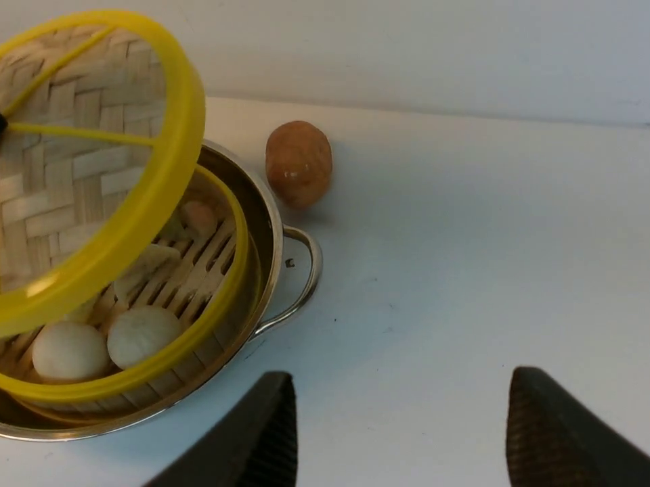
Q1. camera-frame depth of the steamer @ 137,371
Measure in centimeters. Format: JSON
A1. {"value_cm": 41.8}

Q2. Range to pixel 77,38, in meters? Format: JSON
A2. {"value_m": 0.408}

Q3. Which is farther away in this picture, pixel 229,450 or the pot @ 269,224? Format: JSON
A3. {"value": "pot @ 269,224"}

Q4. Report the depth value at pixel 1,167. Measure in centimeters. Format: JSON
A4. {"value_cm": 36.9}

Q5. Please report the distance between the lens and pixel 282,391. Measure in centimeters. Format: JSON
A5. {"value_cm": 10.4}

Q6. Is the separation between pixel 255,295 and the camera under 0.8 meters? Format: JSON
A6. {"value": true}

